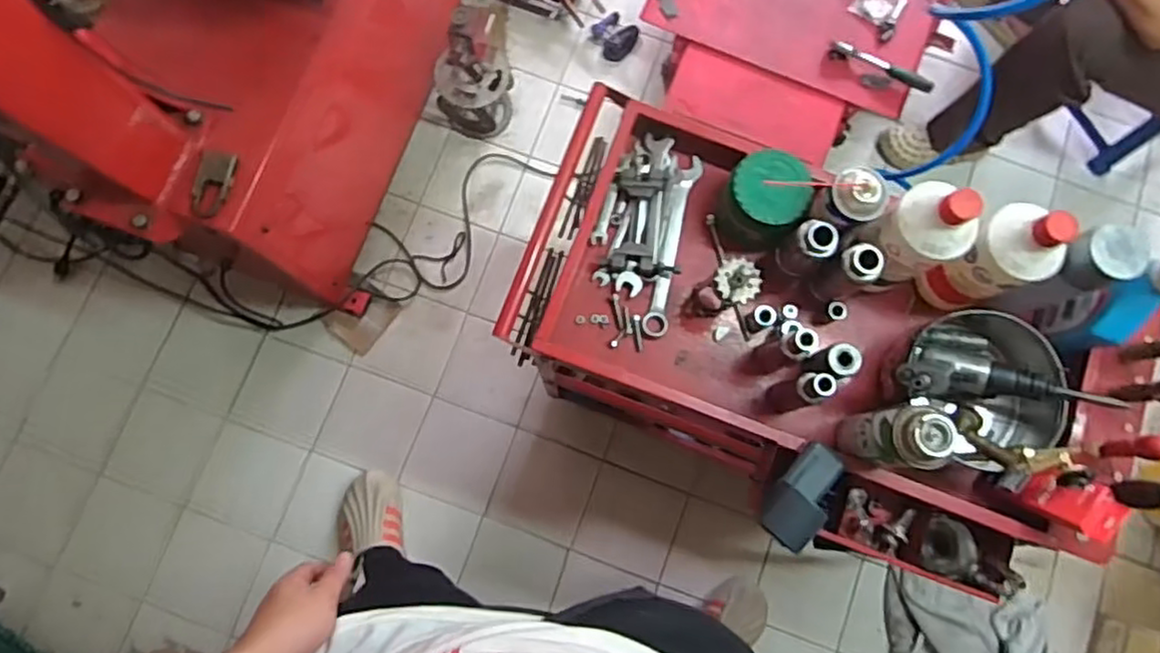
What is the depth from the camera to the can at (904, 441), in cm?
78.4
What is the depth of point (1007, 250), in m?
0.77
